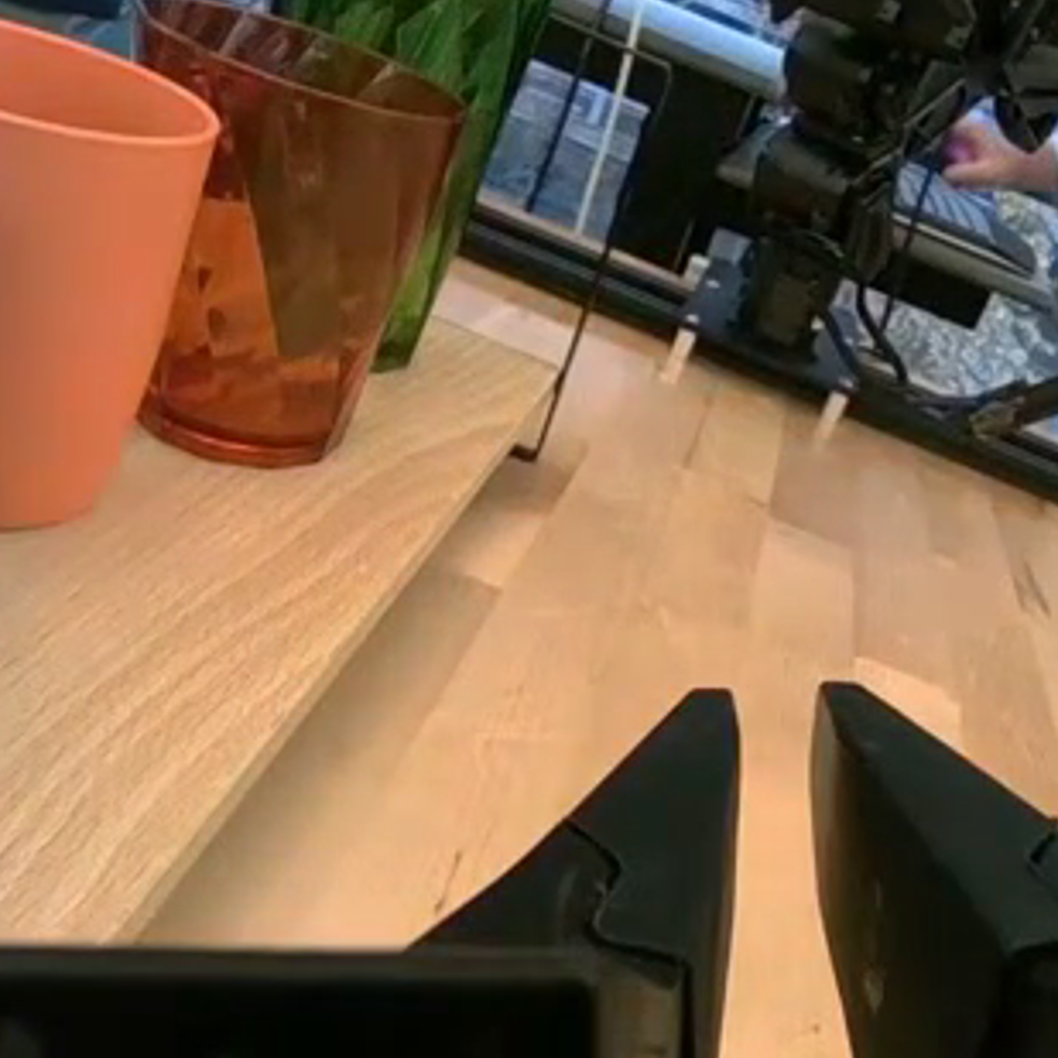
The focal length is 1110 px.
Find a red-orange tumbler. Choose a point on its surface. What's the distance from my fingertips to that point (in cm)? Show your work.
Where the fingertips would meet: at (780, 739), depth ≈ 11.0 cm
Red-orange tumbler: at (337, 124), depth ≈ 28.2 cm
Forward = object depth - fingertip depth = 28.2 - 11.0 = 17.2 cm
Right of the fingertips ≈ -9.7 cm
Down from the fingertips ≈ -12.6 cm
Straight-line distance = sqrt(forward^2 + right^2 + down^2) = sqrt(17.2^2 + (-9.7)^2 + (-12.6)^2) = 23.4 cm
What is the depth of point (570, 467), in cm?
54.2
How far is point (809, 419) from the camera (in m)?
0.74
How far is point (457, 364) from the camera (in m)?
0.46
